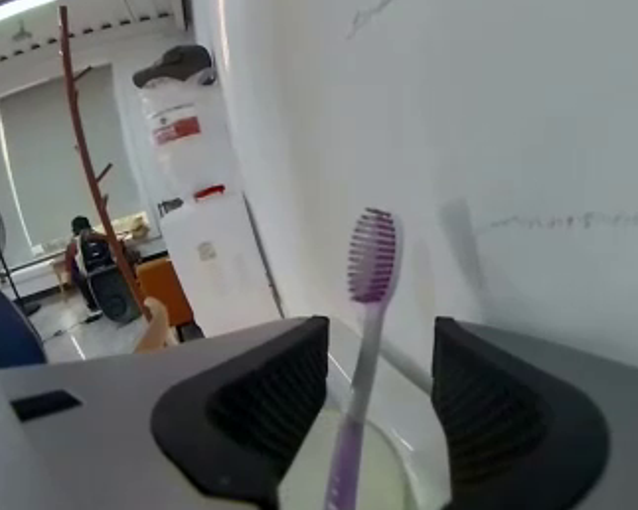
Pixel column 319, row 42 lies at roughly 6 in from the camera.
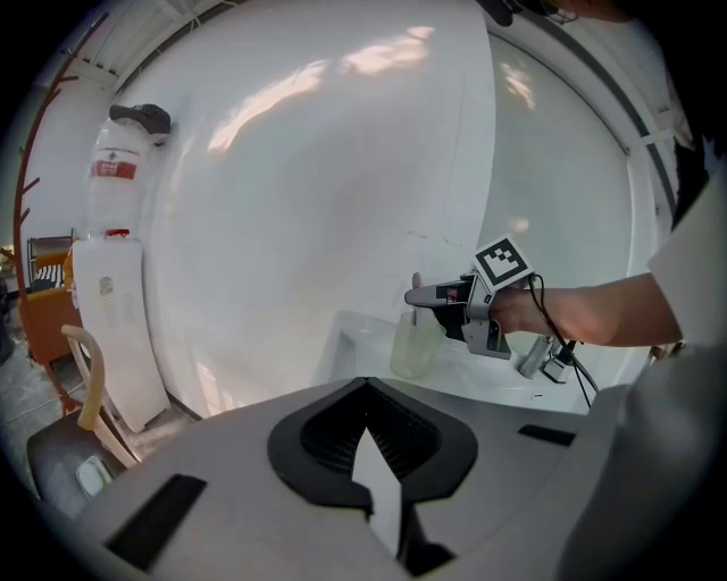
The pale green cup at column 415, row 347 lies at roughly 10 in from the camera.
